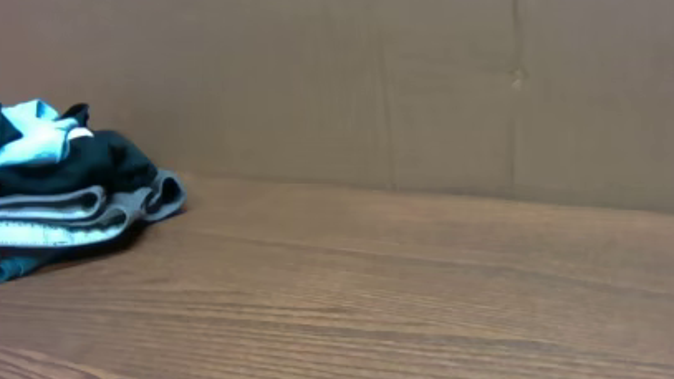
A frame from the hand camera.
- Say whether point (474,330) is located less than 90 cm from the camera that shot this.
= Yep.
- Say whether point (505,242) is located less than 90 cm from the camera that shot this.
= Yep.
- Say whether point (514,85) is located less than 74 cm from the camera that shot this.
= Yep.
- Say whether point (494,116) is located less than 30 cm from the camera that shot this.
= Nope.
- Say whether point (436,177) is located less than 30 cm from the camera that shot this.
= Nope.
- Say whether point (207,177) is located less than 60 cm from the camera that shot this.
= Nope.
